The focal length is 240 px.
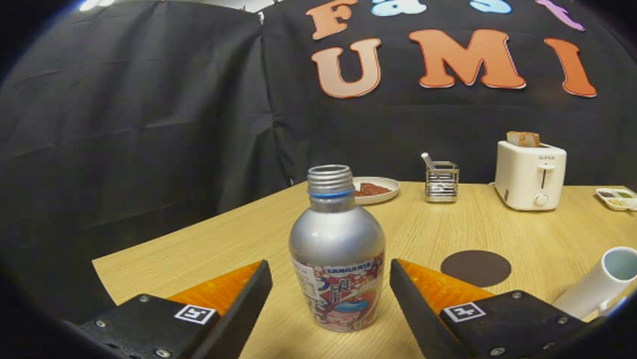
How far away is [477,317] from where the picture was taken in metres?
0.062

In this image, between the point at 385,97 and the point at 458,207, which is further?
the point at 385,97

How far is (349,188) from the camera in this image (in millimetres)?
165

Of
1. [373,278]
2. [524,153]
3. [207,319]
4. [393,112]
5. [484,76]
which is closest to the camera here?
[207,319]

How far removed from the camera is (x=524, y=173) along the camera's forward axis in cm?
38.6

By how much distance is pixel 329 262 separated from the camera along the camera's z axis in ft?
0.509

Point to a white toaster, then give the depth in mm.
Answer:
[530, 173], 374 mm

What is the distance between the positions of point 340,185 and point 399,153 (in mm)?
896

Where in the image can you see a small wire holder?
[440, 181]

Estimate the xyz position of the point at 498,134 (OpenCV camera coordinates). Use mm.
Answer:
(630, -183, 674)

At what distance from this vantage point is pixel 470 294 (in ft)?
0.289

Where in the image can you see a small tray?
(619, 199)

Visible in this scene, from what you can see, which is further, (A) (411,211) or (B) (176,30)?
(B) (176,30)

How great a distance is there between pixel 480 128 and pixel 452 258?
658mm

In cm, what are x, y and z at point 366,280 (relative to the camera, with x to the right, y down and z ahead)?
(3.5, 8.6, 16.4)

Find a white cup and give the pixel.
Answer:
(603, 281)

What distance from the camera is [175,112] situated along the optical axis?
3.265 ft

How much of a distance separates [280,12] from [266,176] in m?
1.222

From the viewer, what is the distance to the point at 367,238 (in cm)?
16.1

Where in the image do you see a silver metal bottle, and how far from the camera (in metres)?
(337, 252), 0.154 metres

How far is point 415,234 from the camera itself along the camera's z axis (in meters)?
0.417

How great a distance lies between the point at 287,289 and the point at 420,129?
85.0 centimetres

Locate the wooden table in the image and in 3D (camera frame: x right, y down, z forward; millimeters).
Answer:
[287,356], at (-29, 181, 161)
